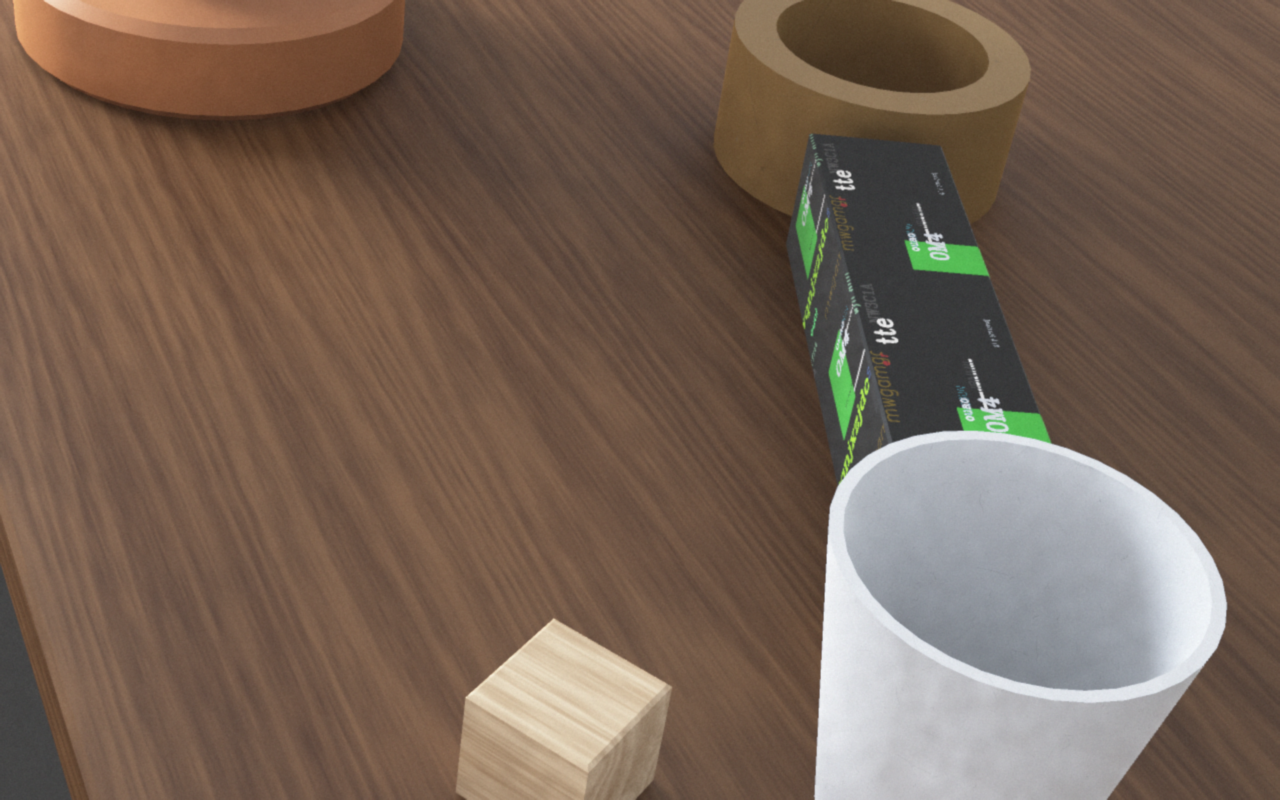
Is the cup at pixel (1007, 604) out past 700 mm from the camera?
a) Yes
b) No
b

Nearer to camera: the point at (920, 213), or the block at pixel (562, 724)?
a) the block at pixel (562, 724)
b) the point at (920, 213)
a

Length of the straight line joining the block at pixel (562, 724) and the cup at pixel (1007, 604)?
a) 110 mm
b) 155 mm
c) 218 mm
a

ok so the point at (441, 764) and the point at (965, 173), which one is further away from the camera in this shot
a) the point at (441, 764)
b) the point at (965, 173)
b

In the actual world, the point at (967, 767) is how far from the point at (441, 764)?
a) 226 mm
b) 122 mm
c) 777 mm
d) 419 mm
b

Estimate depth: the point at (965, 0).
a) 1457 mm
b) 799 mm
b

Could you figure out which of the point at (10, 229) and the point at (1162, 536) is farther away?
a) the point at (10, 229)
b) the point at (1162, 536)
a

